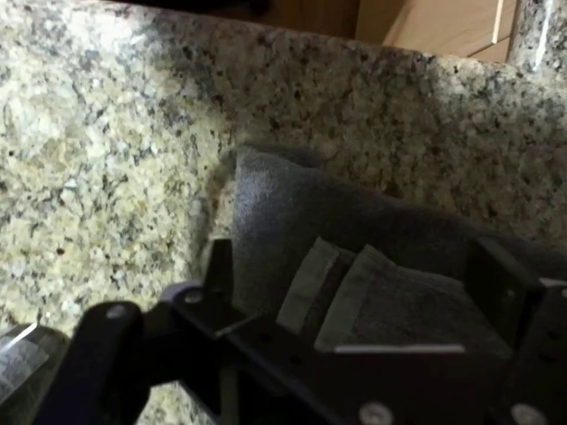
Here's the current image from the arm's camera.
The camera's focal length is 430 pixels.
Prompt: Guess how far the counter at 38,147 is from the lens.
Response: about 293 millimeters

Prompt: What's the distance from my viewpoint to the cloth at 405,301?
Response: about 303 millimeters

Prompt: distance from camera to the spot at pixel 428,173?
Response: about 322 millimeters

Prompt: Is the camera more than 100 millimeters away from the spot at pixel 540,18? True or false?
Response: true

